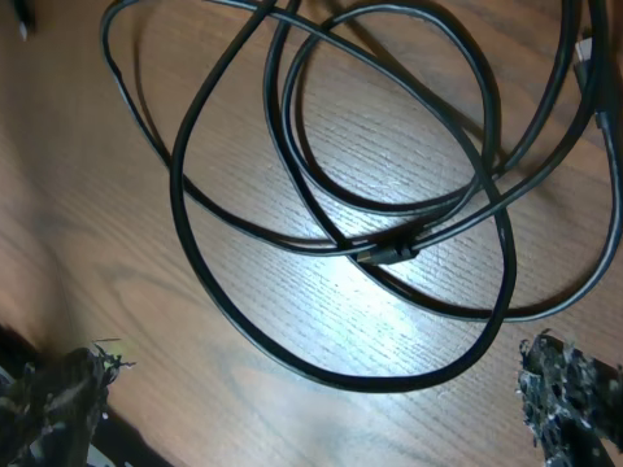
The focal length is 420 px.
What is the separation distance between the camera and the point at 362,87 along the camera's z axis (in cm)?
19.6

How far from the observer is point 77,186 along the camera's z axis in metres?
0.31

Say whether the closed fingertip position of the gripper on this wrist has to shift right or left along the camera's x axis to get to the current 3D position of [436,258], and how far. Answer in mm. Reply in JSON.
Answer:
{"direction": "right", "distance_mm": 64}

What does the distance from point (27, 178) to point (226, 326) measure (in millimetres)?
207

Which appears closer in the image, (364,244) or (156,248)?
(364,244)

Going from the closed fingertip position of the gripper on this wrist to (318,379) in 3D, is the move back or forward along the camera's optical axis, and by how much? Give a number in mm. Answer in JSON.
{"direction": "forward", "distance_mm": 33}

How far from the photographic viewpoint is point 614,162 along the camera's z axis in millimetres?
159

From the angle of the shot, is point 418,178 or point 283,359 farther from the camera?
point 418,178

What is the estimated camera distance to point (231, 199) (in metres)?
0.25

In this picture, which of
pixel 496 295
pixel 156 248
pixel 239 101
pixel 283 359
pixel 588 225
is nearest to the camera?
pixel 283 359

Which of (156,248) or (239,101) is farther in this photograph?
(156,248)

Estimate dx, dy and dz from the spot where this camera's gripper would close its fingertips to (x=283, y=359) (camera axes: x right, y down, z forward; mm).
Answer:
(-6, 4, 32)

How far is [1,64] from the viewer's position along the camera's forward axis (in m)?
0.30

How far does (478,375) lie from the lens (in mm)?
222

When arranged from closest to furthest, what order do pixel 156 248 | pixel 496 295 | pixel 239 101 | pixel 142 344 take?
pixel 496 295
pixel 239 101
pixel 156 248
pixel 142 344

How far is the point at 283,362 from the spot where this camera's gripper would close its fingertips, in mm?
33

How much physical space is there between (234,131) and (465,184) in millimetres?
125

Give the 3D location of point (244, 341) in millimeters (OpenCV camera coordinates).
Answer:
(-46, 74, 289)

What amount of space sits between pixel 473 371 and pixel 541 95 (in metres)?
0.14

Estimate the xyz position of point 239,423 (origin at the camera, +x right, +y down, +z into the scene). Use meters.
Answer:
(-0.056, 0.146, 0.323)

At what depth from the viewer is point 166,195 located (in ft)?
0.90

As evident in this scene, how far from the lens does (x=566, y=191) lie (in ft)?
0.58

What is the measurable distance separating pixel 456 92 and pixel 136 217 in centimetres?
22.2

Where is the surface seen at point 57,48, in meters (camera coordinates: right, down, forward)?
(-0.167, -0.122, 0.270)

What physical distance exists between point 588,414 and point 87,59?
11.94 inches

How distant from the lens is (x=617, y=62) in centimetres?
15.5

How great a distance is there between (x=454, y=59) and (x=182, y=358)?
0.911 ft
